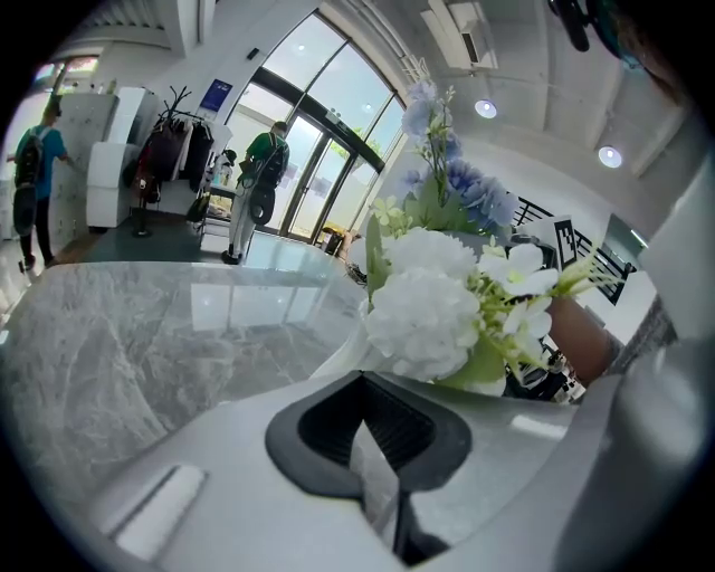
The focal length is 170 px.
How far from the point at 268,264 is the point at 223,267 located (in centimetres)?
193.3

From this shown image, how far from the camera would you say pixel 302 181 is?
2965 mm

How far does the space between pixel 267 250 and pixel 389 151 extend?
152.95 inches

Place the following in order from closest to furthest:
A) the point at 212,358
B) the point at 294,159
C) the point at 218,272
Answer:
the point at 212,358, the point at 218,272, the point at 294,159

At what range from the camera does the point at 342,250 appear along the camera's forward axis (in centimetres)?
406.0

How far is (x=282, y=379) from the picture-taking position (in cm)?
27.1

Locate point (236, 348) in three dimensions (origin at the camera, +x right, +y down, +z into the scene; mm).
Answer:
(-234, 114, 270)

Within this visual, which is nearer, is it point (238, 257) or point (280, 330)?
point (280, 330)

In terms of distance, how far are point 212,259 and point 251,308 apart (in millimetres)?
1913

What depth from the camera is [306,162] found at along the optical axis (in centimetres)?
278.5

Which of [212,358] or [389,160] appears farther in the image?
[389,160]

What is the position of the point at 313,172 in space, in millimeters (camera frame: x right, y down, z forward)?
(-936, -2357, 2982)

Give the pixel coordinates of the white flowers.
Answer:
(430, 307)

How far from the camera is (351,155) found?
10.465 ft

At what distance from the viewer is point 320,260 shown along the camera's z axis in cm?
332.8

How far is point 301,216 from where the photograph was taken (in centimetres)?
339.6

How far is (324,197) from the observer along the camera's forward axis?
346.9 cm

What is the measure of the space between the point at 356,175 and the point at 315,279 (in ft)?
12.90
